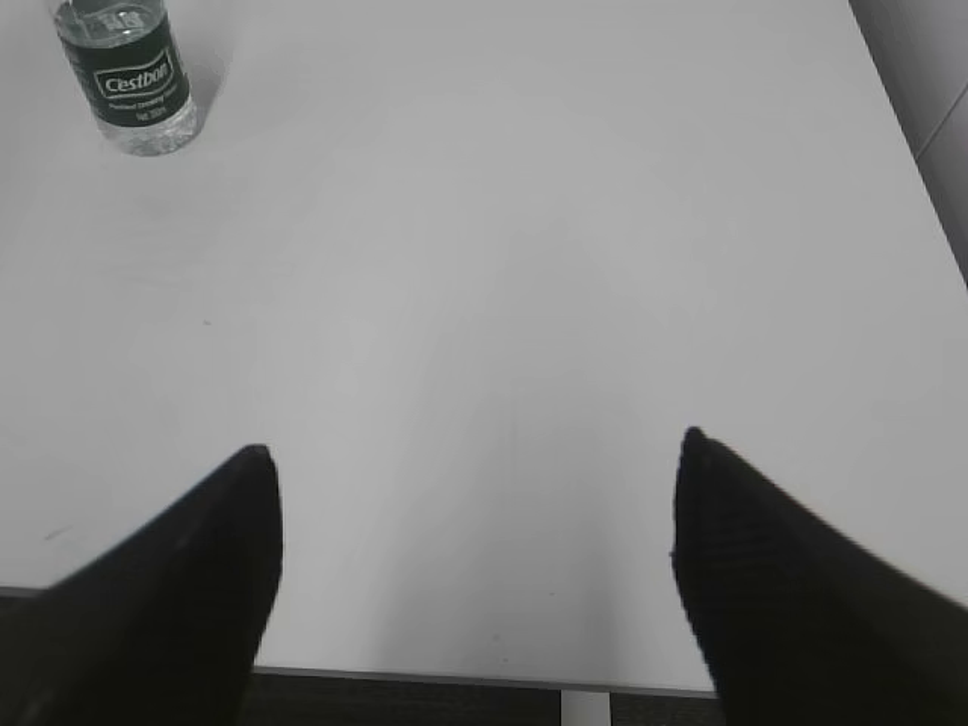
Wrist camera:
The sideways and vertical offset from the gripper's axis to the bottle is 18.4 cm to the left and 3.6 cm up.
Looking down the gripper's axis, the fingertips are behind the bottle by 33.0 cm.
